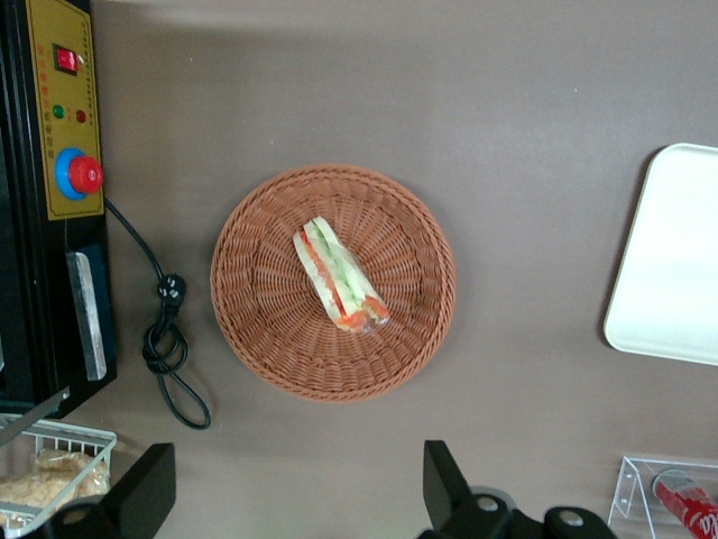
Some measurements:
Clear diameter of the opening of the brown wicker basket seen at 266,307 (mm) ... 274
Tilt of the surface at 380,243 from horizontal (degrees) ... 2
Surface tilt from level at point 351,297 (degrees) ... 24
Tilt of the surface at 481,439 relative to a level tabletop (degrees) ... 0
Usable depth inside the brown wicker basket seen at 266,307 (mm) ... 42
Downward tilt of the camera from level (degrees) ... 80
